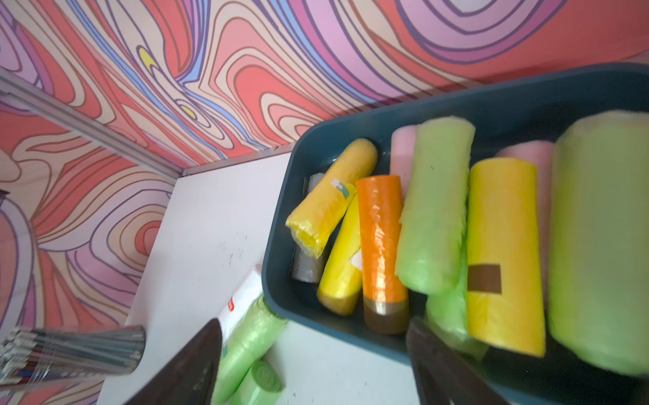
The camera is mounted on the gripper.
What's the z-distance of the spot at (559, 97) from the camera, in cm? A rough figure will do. Approximately 21 cm.
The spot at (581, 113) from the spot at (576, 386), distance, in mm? Approximately 219 mm.
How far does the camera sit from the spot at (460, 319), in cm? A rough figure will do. Approximately 19 cm.
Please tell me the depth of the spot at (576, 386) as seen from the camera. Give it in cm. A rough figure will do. Approximately 17 cm.
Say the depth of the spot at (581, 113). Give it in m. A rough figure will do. Approximately 0.21 m.
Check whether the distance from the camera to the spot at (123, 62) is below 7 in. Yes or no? No.
